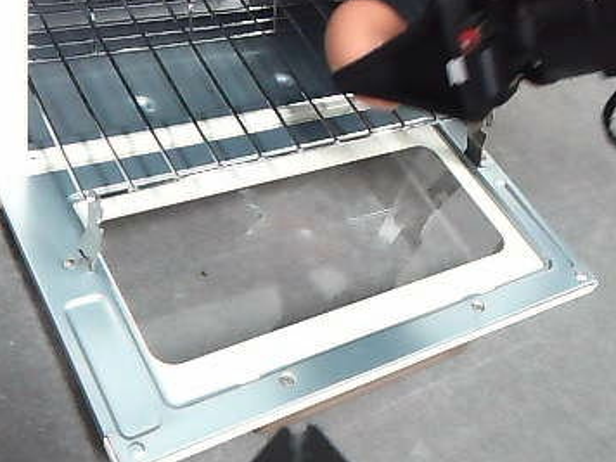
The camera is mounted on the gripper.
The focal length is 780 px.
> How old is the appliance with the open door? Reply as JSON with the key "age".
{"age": "can't tell from the photo"}
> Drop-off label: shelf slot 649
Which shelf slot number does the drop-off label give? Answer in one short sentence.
The label gives shelf slot 649.
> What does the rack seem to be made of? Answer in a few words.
Metal wire.
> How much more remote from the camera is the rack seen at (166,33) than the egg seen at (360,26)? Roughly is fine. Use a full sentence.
The front-to-back separation from the egg seen at (360,26) back to the rack seen at (166,33) is 8 cm.
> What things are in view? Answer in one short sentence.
An open oven with a wire rack, a brown egg-shaped object and a black gripper are in view, over a grey surface.
